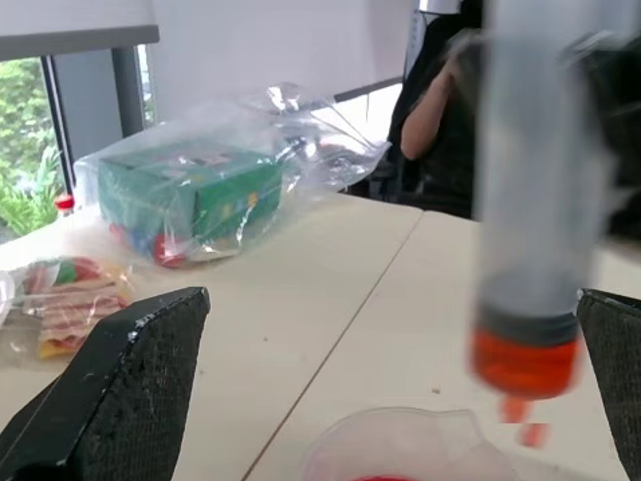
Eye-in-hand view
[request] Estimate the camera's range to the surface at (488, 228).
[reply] 16.1 centimeters
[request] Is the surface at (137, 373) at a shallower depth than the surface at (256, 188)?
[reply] yes
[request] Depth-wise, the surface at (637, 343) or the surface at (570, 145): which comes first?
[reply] the surface at (637, 343)
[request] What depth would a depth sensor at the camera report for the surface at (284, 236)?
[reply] 62.4 centimeters
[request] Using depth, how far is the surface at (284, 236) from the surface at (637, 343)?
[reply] 55.3 centimeters
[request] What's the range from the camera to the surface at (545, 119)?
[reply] 13.5 centimeters
